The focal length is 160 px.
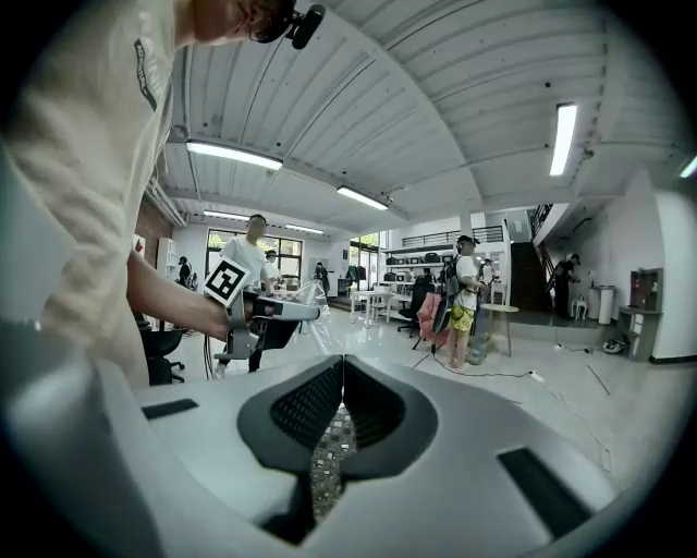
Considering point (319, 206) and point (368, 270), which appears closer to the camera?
point (319, 206)

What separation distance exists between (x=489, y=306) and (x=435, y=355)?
1076 mm

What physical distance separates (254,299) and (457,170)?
2935 mm

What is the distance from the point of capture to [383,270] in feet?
13.81

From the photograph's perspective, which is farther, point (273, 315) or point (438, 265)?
point (438, 265)

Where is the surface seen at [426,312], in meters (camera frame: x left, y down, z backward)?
(-1.224, 0.567, -2.452)

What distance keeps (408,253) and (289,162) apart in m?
3.10

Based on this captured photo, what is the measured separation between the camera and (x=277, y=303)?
0.24 meters

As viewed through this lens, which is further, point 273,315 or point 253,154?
point 253,154

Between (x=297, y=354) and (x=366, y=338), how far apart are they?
48.53 inches

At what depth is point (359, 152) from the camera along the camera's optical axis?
200.7 cm

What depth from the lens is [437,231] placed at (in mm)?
4248

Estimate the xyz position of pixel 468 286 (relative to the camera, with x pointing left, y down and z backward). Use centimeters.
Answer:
(-127.3, 10.0, -153.1)

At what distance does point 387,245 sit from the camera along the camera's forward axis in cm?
453.6

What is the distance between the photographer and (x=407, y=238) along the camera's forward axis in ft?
14.65

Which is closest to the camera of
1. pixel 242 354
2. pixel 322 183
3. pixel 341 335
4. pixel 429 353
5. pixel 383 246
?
pixel 242 354

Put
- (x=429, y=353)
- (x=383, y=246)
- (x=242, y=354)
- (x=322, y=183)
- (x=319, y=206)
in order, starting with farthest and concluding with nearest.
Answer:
(x=383, y=246)
(x=319, y=206)
(x=322, y=183)
(x=429, y=353)
(x=242, y=354)

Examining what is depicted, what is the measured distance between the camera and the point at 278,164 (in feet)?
5.80

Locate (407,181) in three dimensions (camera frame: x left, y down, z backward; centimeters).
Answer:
(-105.3, -171.9, -263.9)

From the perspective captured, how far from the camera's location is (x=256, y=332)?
0.25 meters

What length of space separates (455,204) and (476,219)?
1.39 metres

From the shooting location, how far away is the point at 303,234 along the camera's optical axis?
4.61 metres

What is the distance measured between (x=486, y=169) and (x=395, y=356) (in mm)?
3185
